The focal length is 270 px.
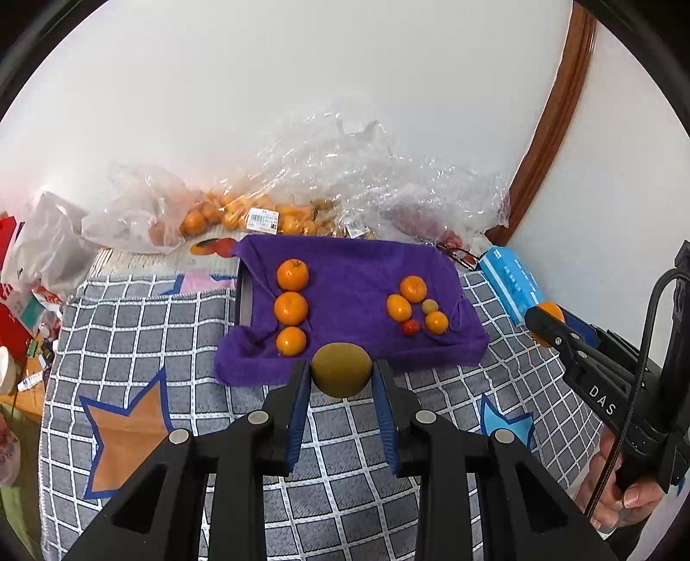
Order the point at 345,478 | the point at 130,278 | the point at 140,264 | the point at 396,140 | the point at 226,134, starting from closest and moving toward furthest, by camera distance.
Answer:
the point at 345,478 < the point at 130,278 < the point at 140,264 < the point at 226,134 < the point at 396,140

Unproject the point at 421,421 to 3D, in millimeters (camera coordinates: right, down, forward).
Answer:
(24, 36, 71)

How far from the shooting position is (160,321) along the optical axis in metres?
0.28

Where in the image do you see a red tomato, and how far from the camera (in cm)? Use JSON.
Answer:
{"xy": [410, 327], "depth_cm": 34.3}

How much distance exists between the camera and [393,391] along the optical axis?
0.09m

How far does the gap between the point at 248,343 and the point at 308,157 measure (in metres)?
0.31

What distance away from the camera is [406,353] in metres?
0.29

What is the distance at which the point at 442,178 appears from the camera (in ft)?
1.05

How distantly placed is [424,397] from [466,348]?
3.42 inches

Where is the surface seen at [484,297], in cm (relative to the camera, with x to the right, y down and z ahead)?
(26.6, -0.4, 44.1)

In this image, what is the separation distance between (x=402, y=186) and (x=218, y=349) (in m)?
0.36

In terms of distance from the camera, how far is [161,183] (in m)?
0.28

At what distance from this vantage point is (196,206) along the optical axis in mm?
390

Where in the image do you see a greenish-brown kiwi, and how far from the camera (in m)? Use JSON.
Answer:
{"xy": [341, 370], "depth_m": 0.109}

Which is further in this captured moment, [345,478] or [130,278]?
[130,278]

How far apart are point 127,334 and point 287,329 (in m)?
0.22

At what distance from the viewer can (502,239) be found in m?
0.68

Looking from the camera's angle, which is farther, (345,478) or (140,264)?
(140,264)

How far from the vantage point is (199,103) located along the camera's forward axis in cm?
30.6

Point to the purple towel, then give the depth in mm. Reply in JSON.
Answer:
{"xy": [354, 276], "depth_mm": 402}
